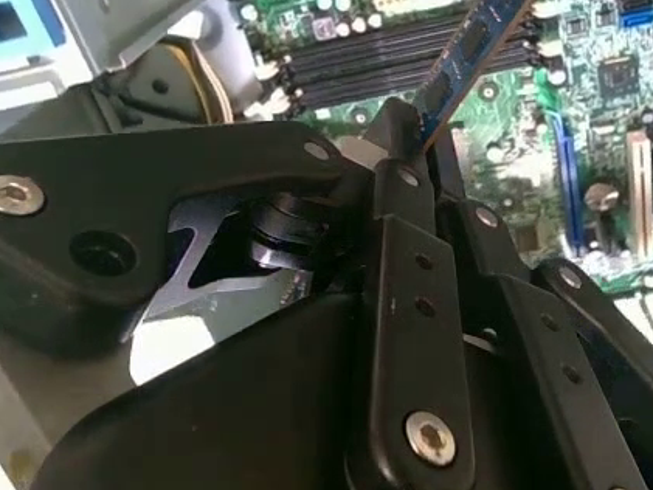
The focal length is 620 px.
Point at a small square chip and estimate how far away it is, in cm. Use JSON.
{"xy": [619, 72], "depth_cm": 33.7}
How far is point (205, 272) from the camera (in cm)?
10.2
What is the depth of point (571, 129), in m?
0.356
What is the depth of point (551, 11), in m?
0.306
